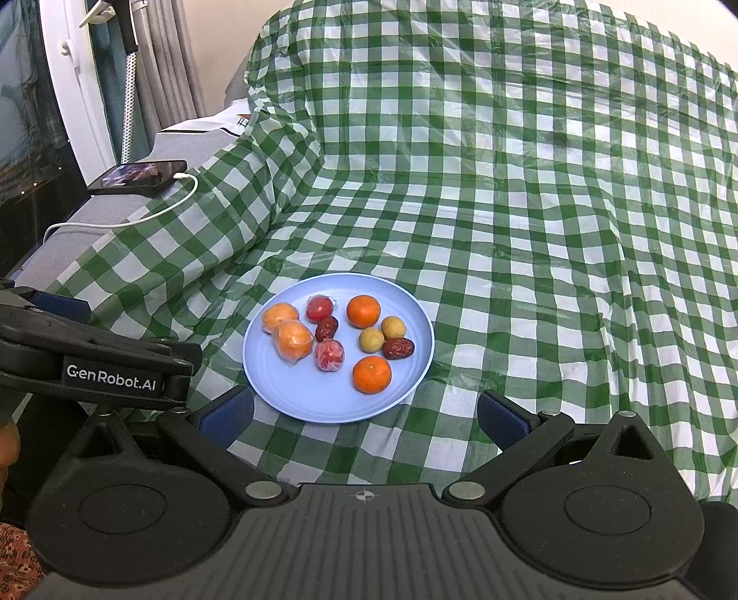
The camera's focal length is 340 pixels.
What depth does the camera see the green-checked cloth seen at (508, 208) at?
Answer: approx. 54.3 cm
Tell me the distance from the viewpoint to point (223, 248).
Answer: approx. 41.6 cm
Is point (236, 94) in front of point (348, 250), as seen from the camera?
Answer: no
Which of point (279, 425) and point (289, 41) is the camera farther from?
Answer: point (289, 41)
